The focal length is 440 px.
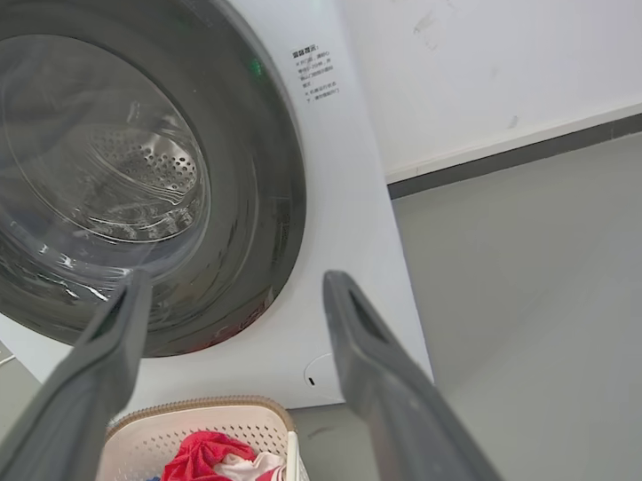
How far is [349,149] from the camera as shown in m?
0.441

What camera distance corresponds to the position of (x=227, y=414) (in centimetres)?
58.6

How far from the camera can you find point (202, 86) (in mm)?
365

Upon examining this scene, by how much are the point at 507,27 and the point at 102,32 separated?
855mm

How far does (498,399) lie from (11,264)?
689 mm

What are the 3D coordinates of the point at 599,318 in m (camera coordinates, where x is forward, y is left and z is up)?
(0.730, -0.407, -0.117)

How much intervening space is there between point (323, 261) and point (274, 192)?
132 millimetres

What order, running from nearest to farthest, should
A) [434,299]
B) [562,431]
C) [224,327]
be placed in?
[224,327] < [562,431] < [434,299]

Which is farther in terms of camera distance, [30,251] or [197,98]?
[30,251]

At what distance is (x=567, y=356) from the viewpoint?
2.276 ft

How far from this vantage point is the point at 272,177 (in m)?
0.404

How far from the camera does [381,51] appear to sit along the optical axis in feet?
3.181

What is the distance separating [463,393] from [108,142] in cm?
59.5

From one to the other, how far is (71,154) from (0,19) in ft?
0.521

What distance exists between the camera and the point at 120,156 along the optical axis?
1.546 feet

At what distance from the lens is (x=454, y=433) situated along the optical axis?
0.072 metres

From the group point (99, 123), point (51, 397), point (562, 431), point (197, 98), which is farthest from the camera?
point (562, 431)

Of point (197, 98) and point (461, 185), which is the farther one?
point (461, 185)

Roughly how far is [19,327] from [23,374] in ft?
1.837

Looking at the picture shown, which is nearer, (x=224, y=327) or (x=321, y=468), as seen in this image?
(x=224, y=327)

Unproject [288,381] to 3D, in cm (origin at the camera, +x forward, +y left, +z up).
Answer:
(64.1, 4.9, -20.7)

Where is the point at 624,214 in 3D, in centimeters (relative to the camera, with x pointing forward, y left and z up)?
(89.7, -53.6, 4.6)

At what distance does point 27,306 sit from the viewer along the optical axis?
1.686 ft
